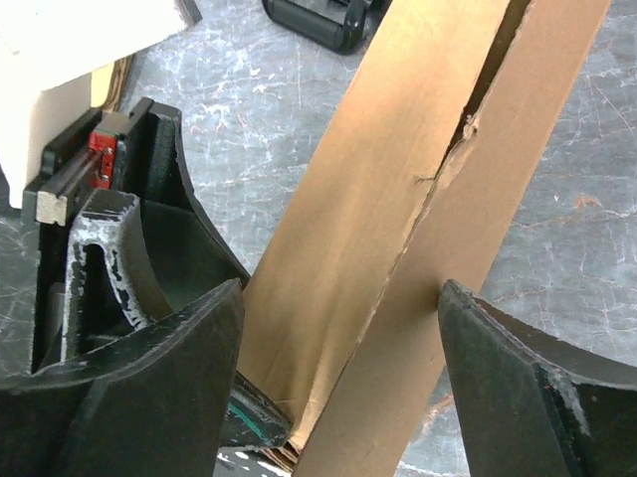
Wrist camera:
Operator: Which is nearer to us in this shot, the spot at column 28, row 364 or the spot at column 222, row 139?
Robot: The spot at column 28, row 364.
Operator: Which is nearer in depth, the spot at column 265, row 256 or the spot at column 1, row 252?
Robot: The spot at column 1, row 252.
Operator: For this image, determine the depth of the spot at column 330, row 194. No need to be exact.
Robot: Around 20 cm.
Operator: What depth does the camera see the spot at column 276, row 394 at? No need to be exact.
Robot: Around 18 cm.
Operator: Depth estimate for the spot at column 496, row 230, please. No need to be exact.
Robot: Around 18 cm.
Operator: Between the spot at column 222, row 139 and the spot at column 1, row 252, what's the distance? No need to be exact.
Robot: Around 36 cm.
